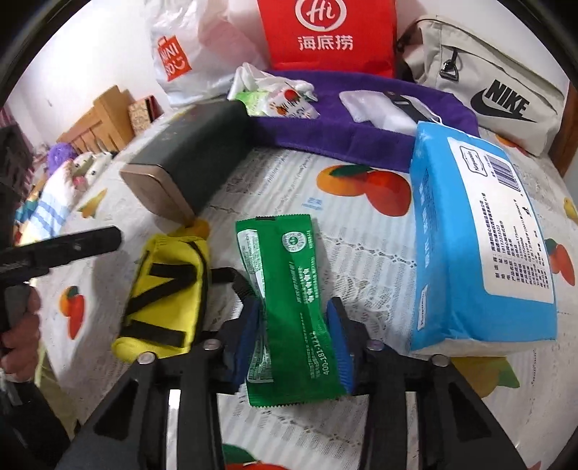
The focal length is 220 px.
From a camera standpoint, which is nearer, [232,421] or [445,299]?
[445,299]

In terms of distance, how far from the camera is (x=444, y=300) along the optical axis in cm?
7.4

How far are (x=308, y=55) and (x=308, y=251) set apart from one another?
1.205ft

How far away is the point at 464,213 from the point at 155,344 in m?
0.182

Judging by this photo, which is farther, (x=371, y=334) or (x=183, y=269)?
(x=183, y=269)

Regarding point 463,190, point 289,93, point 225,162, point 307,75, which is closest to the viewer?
point 463,190

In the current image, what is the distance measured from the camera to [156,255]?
0.150 metres

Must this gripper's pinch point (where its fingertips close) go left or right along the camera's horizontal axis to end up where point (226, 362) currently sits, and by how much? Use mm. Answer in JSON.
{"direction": "left", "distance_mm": 26}

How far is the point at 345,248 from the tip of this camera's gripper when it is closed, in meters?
0.054

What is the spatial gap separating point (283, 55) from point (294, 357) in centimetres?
45.6

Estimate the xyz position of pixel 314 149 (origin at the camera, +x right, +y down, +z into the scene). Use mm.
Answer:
(20, -94, 202)

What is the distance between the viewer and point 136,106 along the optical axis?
1.860ft

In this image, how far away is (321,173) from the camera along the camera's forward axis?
192 millimetres

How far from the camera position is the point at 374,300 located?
129 mm

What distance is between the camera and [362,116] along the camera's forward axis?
0.657 feet

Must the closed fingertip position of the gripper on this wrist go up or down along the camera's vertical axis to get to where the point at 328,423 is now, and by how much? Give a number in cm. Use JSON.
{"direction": "down", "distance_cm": 6.1}

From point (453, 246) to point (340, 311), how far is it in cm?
6.2

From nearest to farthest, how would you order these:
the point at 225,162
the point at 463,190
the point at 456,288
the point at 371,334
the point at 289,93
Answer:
the point at 456,288 → the point at 463,190 → the point at 371,334 → the point at 225,162 → the point at 289,93

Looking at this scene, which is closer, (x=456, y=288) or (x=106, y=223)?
(x=456, y=288)

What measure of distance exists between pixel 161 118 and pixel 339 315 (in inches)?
21.44

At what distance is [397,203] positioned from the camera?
0.545ft

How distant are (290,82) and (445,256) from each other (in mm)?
302

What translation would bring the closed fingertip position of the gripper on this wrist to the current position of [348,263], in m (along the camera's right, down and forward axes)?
(0.035, -0.025, 0.016)

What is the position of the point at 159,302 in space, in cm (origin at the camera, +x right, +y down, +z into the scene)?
(-9.0, 3.8, 12.6)

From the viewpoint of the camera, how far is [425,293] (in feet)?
0.326

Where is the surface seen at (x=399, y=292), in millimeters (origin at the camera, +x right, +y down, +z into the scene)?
(67, 30, 129)

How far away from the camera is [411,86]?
0.247 metres
